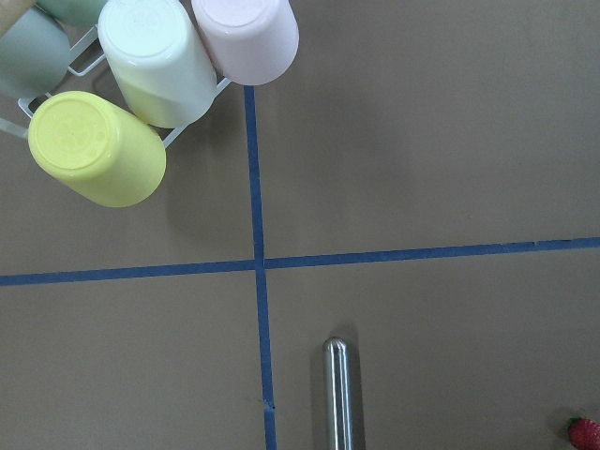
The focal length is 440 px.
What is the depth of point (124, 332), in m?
0.418
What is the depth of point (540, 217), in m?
0.420
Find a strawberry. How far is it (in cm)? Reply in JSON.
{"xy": [584, 430], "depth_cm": 39.4}
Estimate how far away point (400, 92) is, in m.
0.426
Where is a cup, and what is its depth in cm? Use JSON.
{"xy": [88, 142], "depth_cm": 26.7}
